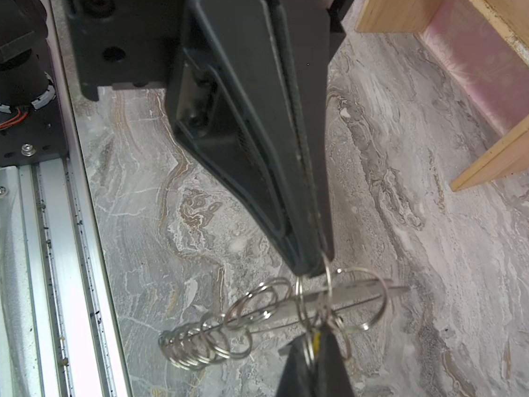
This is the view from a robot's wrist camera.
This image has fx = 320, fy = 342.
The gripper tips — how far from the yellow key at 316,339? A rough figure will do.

1 centimeter

